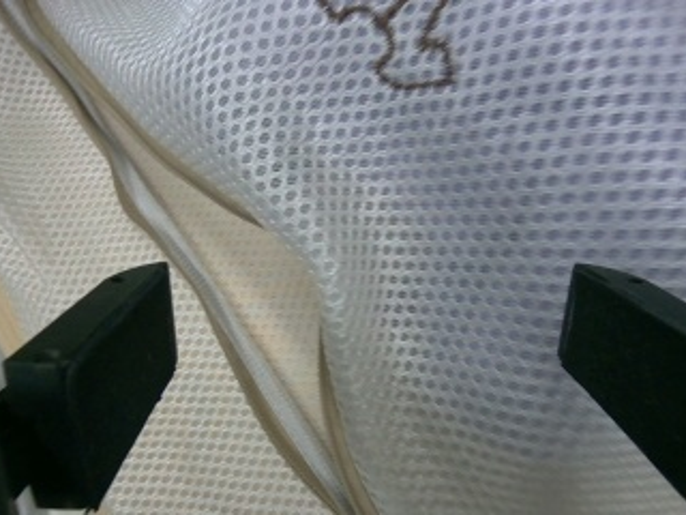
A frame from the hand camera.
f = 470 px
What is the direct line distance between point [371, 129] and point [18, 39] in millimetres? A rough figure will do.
About 178 millimeters apart.

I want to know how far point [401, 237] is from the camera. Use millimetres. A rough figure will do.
138 millimeters or so.

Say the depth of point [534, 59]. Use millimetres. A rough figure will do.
119 millimeters from the camera.

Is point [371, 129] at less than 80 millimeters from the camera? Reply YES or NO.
NO

